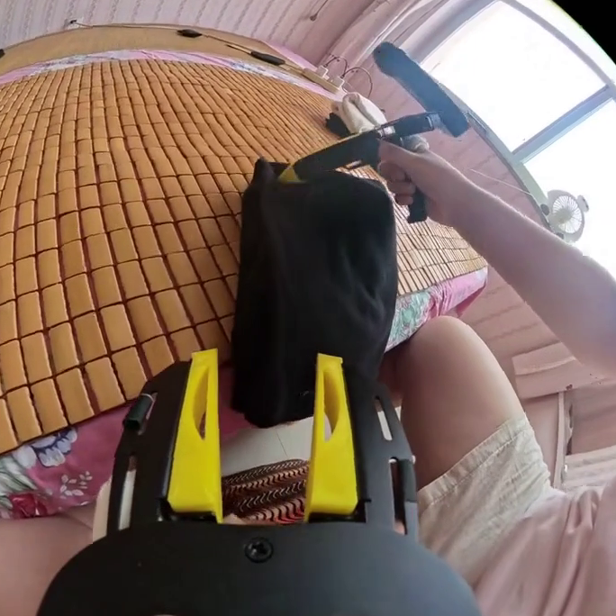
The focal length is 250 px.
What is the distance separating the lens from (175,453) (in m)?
0.061

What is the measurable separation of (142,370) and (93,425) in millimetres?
66

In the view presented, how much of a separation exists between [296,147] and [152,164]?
1.104 ft

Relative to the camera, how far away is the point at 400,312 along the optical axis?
455mm

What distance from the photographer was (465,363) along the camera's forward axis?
41.0 cm

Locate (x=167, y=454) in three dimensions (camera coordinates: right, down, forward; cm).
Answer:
(-4.2, 4.3, 6.0)

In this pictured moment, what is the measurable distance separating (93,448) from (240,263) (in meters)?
0.236

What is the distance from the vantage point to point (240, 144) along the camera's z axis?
41.8cm

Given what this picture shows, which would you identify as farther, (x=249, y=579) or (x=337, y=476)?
(x=337, y=476)

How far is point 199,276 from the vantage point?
256 mm

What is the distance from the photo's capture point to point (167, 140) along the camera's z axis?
1.084 ft

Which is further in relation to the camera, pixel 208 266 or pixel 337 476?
pixel 208 266

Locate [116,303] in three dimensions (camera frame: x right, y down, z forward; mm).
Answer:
(-176, -10, 193)

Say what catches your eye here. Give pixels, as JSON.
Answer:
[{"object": "pink floral sheet", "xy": [13, 486]}, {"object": "black long sleeve", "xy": [311, 287]}, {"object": "bamboo mat", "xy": [58, 208]}]

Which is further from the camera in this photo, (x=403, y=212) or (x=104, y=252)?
(x=403, y=212)

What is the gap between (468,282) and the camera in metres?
0.869

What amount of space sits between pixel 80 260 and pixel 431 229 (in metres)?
0.886

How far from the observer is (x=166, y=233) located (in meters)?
0.255
